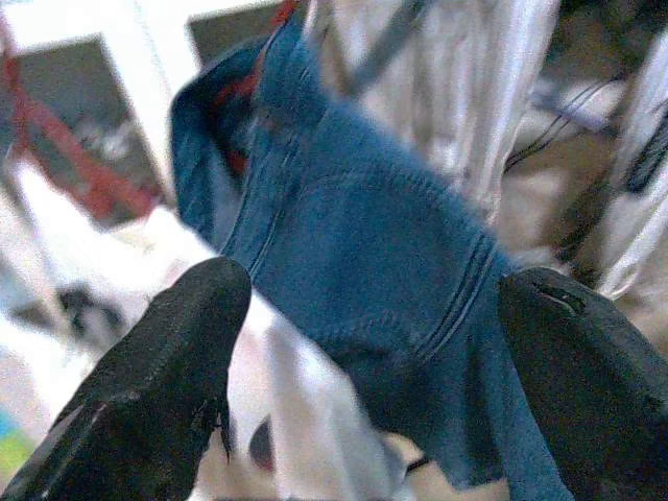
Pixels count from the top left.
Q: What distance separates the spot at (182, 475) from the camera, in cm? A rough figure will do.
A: The camera is 7 cm from the spot at (182, 475).
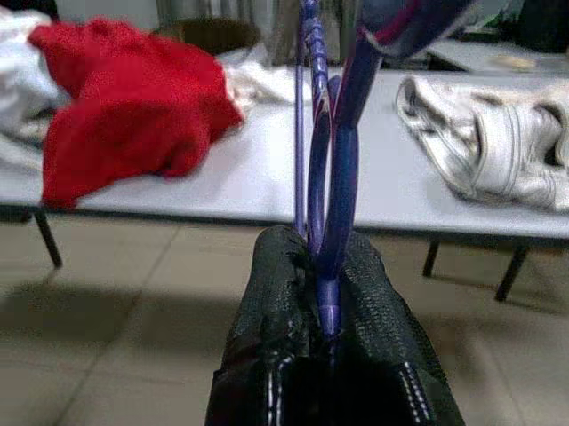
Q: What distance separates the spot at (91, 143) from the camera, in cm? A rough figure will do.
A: The camera is 33 cm from the spot at (91, 143).
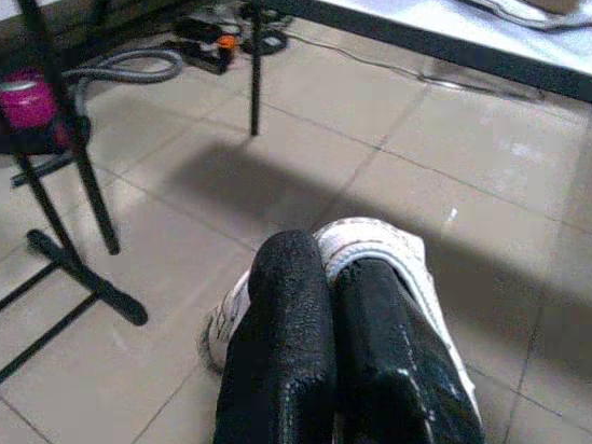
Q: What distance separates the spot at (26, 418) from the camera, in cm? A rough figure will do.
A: The camera is 76 cm from the spot at (26, 418).
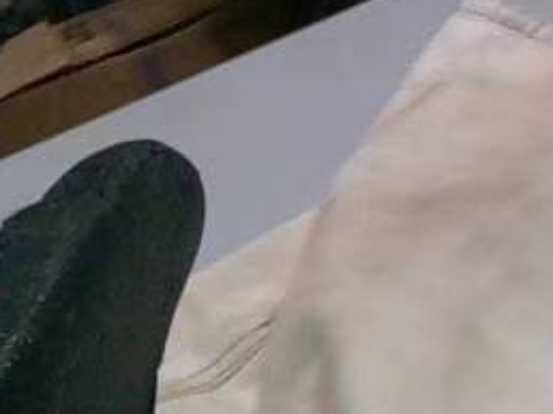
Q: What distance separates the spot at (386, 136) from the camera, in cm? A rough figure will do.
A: The camera is 37 cm from the spot at (386, 136).
